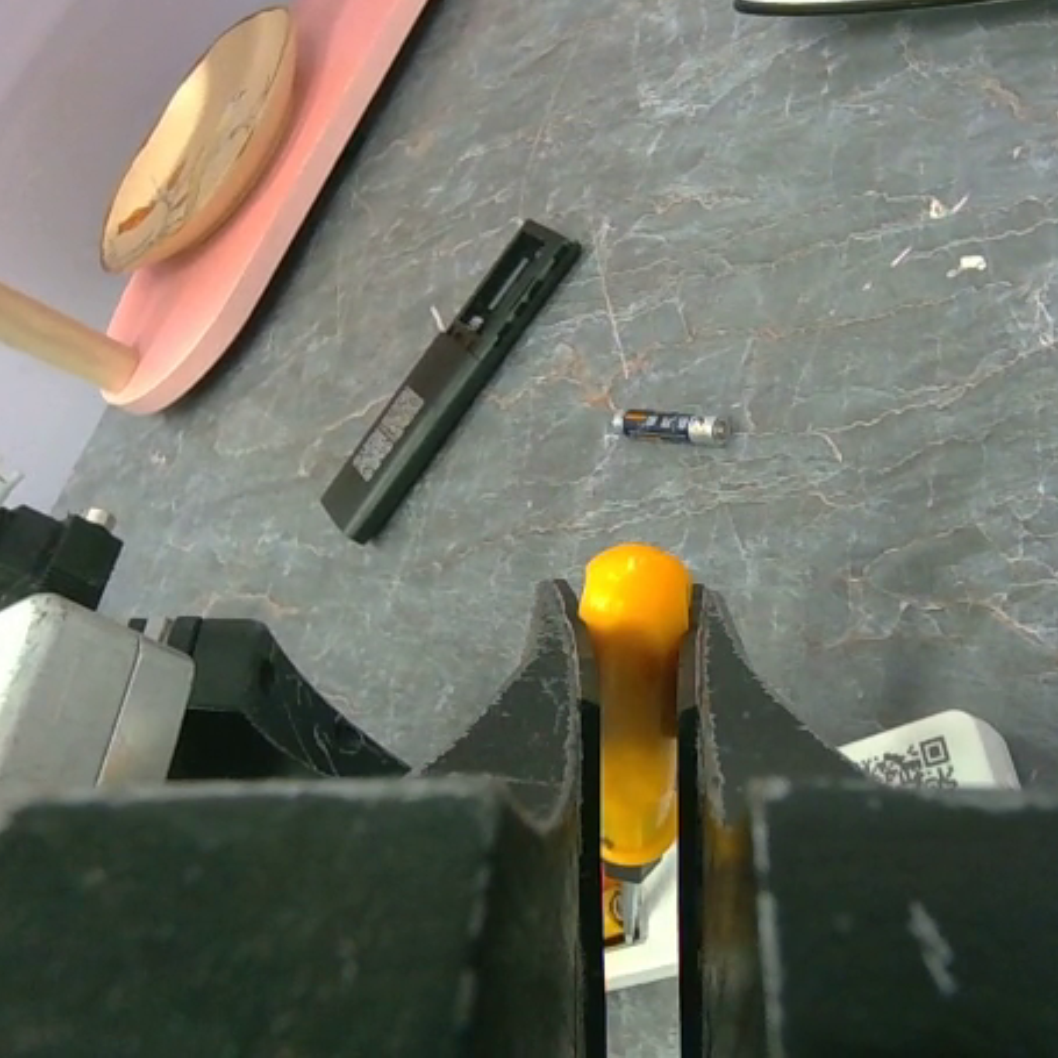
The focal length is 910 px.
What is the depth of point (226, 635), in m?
0.182
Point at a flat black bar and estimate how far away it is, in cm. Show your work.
Pixel: (454, 382)
Edges: (340, 527), (554, 231)
Size in the image = √((554 − 340)² + (527 − 231)²) = 365 px
Real size ≈ 14.8 cm
Depth = focal length × real size ÷ size in the image = 910 × 14.8 ÷ 365 = 36.9 cm
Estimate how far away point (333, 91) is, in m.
0.528
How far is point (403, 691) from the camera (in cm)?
32.8
